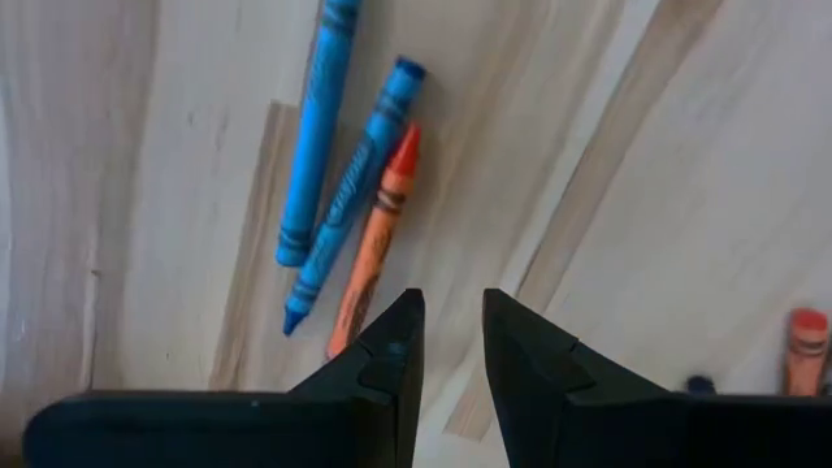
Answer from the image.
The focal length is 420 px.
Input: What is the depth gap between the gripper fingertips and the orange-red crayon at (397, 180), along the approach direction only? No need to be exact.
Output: About 2 cm
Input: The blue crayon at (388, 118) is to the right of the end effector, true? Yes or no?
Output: No
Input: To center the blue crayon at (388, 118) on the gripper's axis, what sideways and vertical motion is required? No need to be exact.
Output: Left: 2 cm and up: 5 cm
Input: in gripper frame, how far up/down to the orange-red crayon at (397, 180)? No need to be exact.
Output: Up: 3 cm
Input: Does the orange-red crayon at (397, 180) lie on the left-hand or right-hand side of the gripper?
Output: Left
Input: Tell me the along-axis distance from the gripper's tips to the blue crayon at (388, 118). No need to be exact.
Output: About 2 cm
